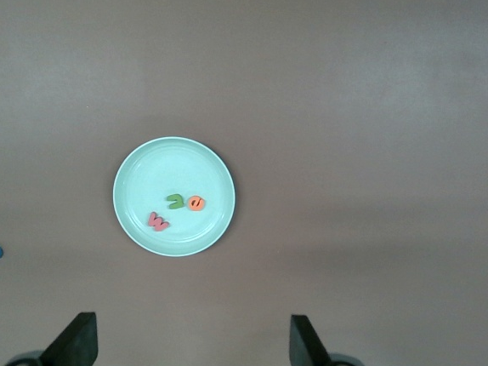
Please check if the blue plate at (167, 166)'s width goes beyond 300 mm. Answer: No.
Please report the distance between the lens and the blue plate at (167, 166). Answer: 541 mm.
